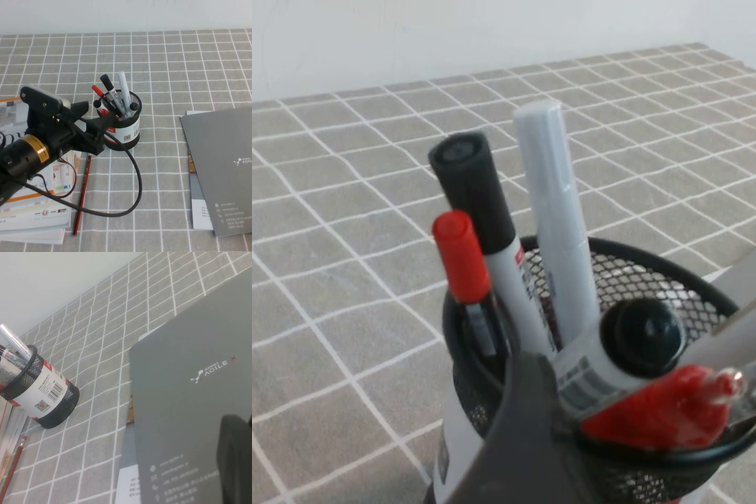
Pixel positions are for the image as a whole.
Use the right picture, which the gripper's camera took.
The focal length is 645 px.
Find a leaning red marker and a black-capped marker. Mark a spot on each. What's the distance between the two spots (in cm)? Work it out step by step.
Leaning red marker: pixel (651, 410), depth ≈ 13.0 cm
Black-capped marker: pixel (641, 337), depth ≈ 11.3 cm
Difference in the image plane ≈ 1.8 cm
Depth difference = 13.0 − 11.3 = 1.7 cm
Straight-line distance = √(difference in the image plane² + depth difference²) = √(1.8² + 1.7²) = 2.5 cm
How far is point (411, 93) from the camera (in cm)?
56.1
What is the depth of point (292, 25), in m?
0.498
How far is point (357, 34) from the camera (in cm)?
53.3
